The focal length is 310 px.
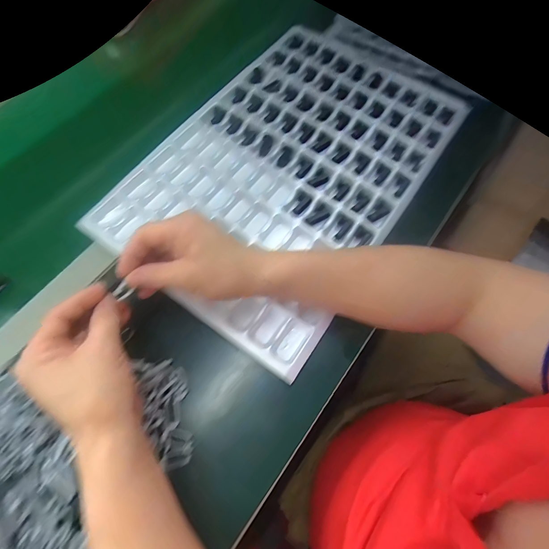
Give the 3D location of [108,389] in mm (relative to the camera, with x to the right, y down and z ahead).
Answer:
(-130, 90, 247)

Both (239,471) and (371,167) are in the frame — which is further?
(371,167)

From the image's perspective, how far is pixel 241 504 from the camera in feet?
0.999

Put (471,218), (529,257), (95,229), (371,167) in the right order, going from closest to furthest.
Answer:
(95,229), (371,167), (471,218), (529,257)

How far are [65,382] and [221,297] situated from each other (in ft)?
0.445

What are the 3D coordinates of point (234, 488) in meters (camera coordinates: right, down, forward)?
(-0.039, 0.211, 0.310)

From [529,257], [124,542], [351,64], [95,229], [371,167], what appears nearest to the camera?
[124,542]

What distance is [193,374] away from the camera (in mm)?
341

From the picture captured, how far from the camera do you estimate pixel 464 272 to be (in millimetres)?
308

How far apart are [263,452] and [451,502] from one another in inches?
6.70

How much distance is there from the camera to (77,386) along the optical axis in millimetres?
238

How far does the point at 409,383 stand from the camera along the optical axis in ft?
1.698

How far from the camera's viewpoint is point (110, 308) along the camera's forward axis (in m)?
0.289

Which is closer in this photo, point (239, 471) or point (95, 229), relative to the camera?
point (239, 471)

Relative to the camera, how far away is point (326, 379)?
0.355 meters

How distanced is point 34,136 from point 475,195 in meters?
0.851

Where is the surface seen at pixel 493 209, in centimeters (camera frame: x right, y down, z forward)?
(59.2, -17.6, 84.8)

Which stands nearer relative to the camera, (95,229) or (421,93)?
(95,229)

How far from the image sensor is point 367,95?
0.479 metres

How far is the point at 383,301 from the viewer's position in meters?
0.327

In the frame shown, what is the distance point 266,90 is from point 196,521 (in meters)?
0.544

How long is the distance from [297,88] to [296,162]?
133mm

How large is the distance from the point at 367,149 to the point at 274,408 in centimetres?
35.4
